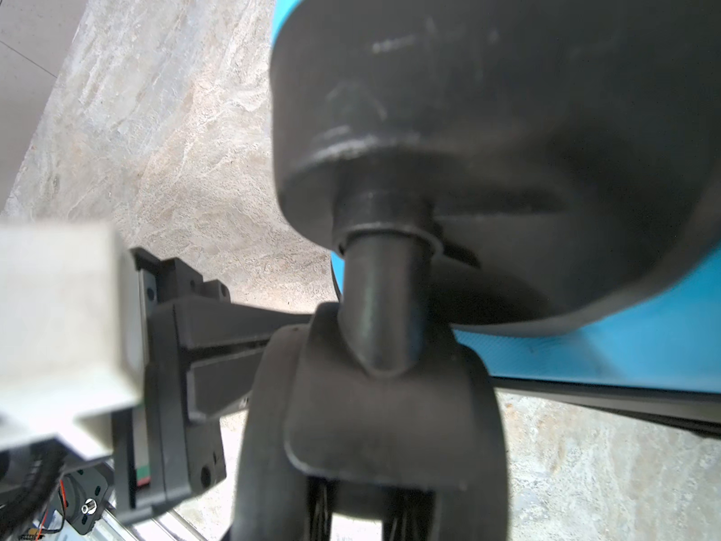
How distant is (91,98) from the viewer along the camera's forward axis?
405 mm

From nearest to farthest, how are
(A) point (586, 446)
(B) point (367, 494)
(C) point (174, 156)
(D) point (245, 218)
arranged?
(B) point (367, 494), (A) point (586, 446), (D) point (245, 218), (C) point (174, 156)

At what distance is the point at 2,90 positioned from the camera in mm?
426

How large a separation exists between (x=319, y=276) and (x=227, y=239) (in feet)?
0.378

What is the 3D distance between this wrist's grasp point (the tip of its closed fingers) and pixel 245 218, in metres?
0.291

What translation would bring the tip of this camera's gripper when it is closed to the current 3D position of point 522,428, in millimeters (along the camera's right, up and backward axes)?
(139, -68, -160)

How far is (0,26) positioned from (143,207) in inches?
12.82

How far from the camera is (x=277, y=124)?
2.33 inches

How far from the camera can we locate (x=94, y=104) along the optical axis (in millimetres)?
403

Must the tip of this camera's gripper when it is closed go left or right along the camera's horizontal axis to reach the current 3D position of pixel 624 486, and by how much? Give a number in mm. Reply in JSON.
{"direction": "right", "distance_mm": 209}

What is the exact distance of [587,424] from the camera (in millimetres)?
243

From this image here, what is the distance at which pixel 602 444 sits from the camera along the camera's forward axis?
9.41 inches

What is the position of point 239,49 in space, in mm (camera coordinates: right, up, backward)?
(-138, 234, -357)

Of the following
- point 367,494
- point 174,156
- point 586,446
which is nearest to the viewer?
point 367,494

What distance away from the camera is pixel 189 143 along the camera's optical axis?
359mm

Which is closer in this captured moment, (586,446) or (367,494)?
(367,494)

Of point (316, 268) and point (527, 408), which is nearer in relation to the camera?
point (527, 408)

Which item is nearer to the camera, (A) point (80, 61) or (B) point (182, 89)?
(B) point (182, 89)

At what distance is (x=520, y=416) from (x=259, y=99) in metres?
0.393

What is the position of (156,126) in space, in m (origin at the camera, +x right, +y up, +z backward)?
(-0.250, 0.163, -0.374)

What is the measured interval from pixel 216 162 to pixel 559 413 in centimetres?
40.8

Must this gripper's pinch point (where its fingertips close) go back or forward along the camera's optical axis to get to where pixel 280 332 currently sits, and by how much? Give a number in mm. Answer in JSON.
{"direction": "back", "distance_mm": 29}

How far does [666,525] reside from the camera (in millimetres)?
224

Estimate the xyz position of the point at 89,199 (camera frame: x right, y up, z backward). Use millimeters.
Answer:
(-350, 85, -388)

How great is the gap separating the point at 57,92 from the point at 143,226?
0.246 metres

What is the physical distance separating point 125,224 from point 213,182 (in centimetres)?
13.1

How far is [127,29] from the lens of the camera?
402 mm
